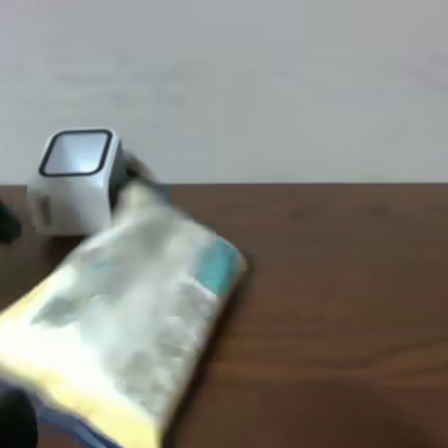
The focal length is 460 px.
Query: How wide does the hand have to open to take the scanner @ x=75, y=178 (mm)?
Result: 102 millimetres
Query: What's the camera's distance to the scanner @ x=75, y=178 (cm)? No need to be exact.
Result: 48 centimetres
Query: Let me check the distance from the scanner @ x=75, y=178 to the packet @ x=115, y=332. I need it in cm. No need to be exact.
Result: 27 centimetres
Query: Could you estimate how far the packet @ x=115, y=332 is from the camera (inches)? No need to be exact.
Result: 10 inches
